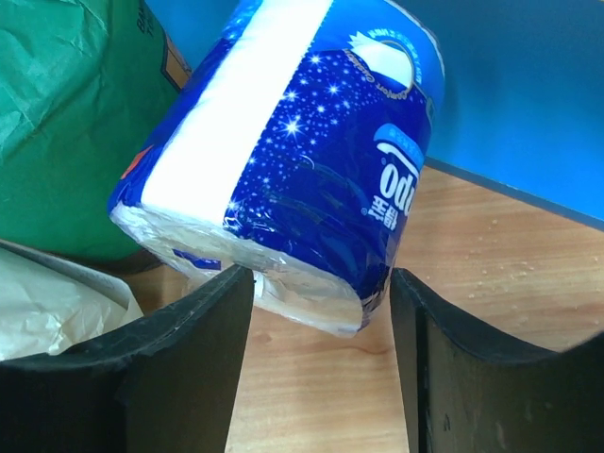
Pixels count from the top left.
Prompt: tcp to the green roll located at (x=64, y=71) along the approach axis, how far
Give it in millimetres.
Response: 36

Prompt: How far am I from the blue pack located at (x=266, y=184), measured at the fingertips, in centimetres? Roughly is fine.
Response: 4

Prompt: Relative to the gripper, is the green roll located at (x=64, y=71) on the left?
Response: yes

